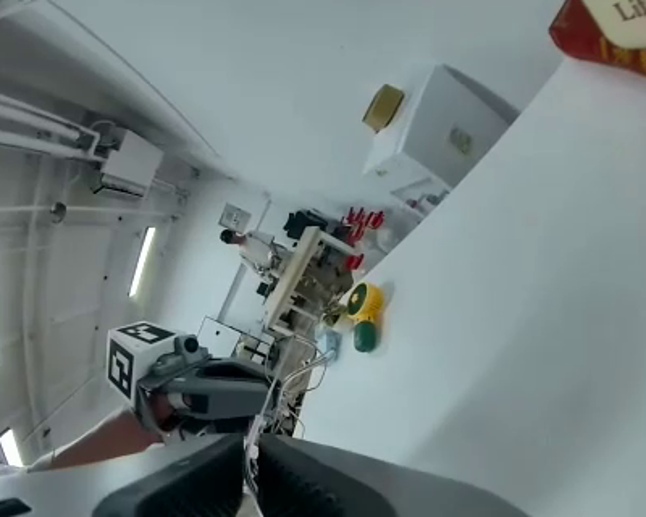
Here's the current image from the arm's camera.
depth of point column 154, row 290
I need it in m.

Looks like 3.990 m.

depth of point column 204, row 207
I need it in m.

Looks like 4.354 m.

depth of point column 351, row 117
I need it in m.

Looks like 1.206 m.

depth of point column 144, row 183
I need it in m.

Looks like 2.348 m.

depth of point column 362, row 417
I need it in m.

Looks like 0.390 m.

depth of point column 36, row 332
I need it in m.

Looks like 1.580 m.

